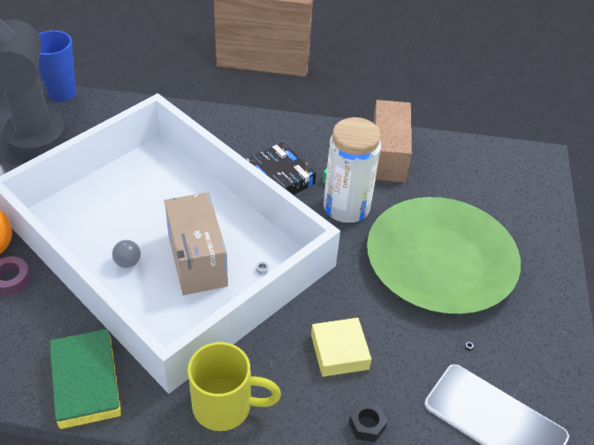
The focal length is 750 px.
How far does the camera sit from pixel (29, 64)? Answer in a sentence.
Pixel (29, 64) sits about 41.7 inches away.
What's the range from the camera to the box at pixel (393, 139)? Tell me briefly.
45.8 inches from the camera.
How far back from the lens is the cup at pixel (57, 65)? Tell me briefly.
Somewhere near 48.3 inches.
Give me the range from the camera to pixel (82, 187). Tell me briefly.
Around 45.2 inches.
